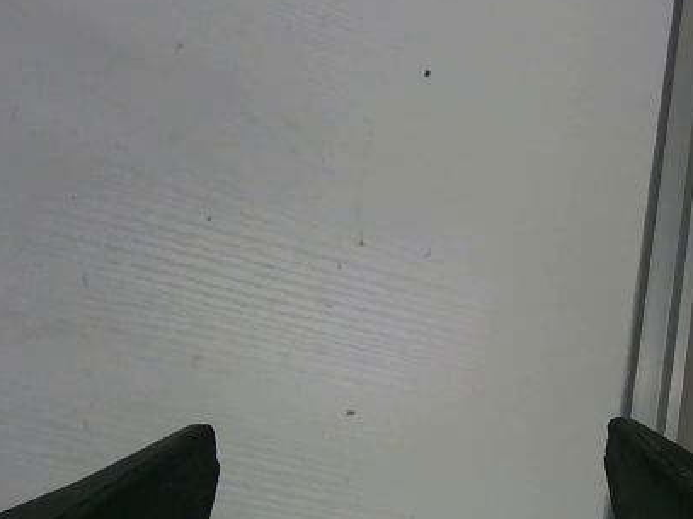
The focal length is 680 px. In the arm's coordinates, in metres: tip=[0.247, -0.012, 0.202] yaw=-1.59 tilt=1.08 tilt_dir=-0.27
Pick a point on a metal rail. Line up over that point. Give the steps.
Metal rail: at (661, 276)
Where the gripper would land: (259, 444)
Error right in the image ≈ 0.254 m
Error up in the image ≈ 0.108 m
Image right, in the arm's axes = (cos(yaw), sin(yaw)) = (cos(-1.59), sin(-1.59)) = (-0.019, -1.000)
Image up, in the arm's axes = (-sin(yaw), cos(yaw)) = (1.000, -0.019)
Move = error right × image right + error up × image up = 0.254 × (-0.019, -1.000) + 0.108 × (1.000, -0.019) = (0.103, -0.256) m
Goal = tip + move = (0.247, -0.012) + (0.103, -0.256) = (0.350, -0.268) m
Length of the move = √(0.103² + (-0.256)²) = 0.276 m
Lined up before moving (within 0.02 m)? 0.276 ≥ 0.02, so no
